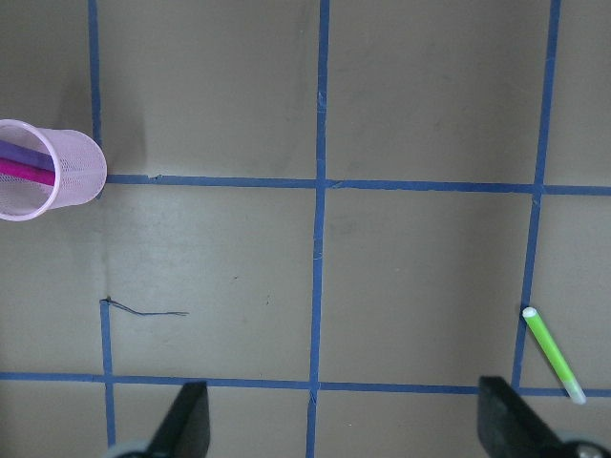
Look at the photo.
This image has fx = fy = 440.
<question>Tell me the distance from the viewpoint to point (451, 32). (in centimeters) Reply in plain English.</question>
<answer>In this image, the depth of point (451, 32) is roughly 46.4 cm.</answer>
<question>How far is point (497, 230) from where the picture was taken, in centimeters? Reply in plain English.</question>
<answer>Relative to the camera, point (497, 230) sits at a depth of 49.7 cm.</answer>
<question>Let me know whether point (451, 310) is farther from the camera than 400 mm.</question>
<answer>Yep</answer>
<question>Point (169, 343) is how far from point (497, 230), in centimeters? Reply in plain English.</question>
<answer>The Euclidean distance from point (497, 230) to point (169, 343) measures 40.0 cm.</answer>
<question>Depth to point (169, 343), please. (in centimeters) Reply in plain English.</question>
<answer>In camera coordinates, point (169, 343) has a depth of 52.5 cm.</answer>
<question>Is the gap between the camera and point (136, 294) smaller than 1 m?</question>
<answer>Yep</answer>
